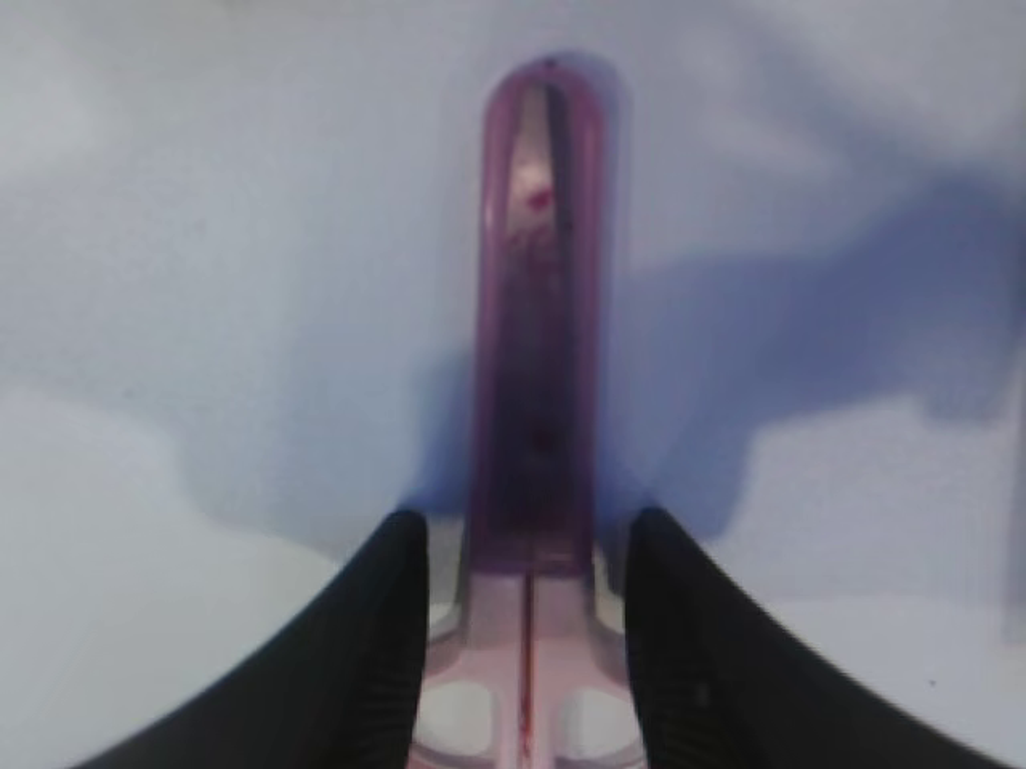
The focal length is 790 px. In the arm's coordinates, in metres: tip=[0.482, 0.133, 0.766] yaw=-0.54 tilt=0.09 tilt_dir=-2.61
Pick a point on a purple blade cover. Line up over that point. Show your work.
Purple blade cover: at (539, 321)
Spot straight below the gripper: (528, 565)
Offset right in the picture ≈ 0.001 m
Offset up in the picture ≈ 0.040 m
Picture right, in the arm's axes = (cos(yaw), sin(yaw)) = (cos(-0.54), sin(-0.54)) = (0.858, -0.514)
Picture up, in the arm's axes = (-sin(yaw), cos(yaw)) = (0.514, 0.858)
Move = offset right * picture right + offset up * picture up = 0.001 * (0.858, -0.514) + 0.040 * (0.514, 0.858) = (0.021, 0.034) m
Target = tip + move = (0.482, 0.133) + (0.021, 0.034) = (0.503, 0.167) m
Distance to move = sqrt(0.021^2 + 0.034^2) = 0.040 m
Lined up already (within 0.02 m)? 0.040 >= 0.02, so no
